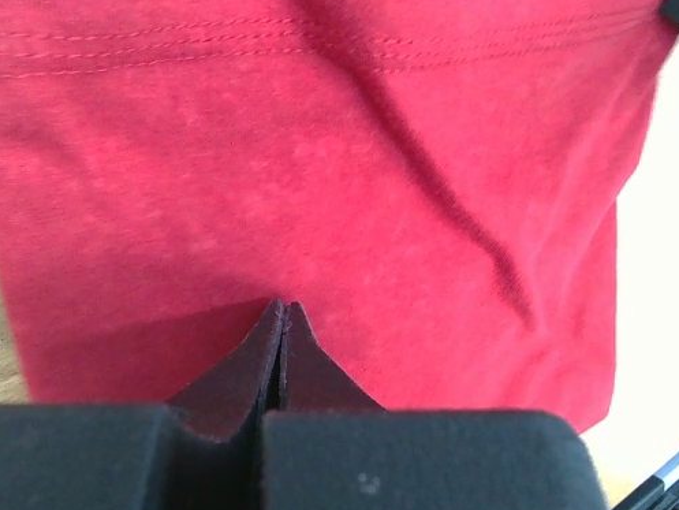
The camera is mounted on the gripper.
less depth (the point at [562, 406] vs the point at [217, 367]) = The point at [217, 367].
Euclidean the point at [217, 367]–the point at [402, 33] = 0.10 m.
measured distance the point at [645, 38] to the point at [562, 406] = 0.16 m.
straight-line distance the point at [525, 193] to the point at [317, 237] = 0.08 m.
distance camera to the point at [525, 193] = 0.19 m.
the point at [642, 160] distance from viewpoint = 0.27 m.
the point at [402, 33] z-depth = 0.14 m.
